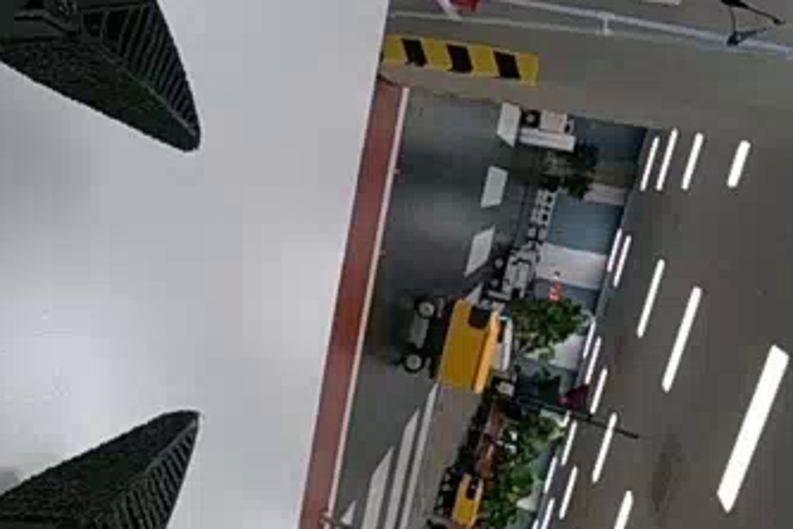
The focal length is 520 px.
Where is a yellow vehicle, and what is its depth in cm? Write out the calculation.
Pixel: (458, 339)
Opposite edges: (443, 382), (463, 301)
Span in pixels = √((463 - 443)² + (382 - 301)²) = 83 px
Real span ≈ 72.1 cm
Depth = focal length × real span / span in pixels = 520 × 72.1 / 83 = 451.7 cm
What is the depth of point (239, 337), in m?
0.420
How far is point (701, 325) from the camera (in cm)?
550.8
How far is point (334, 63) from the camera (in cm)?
45.3
